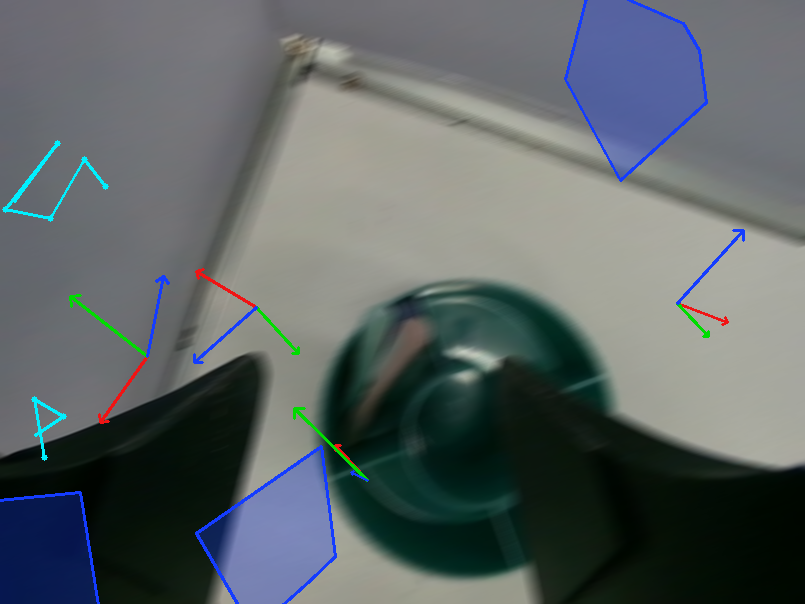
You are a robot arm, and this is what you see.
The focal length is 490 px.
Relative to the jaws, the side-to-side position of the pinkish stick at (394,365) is 0.003 metres right.
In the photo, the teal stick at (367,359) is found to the left of the gripper.
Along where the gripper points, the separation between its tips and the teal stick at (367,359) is 0.062 metres.
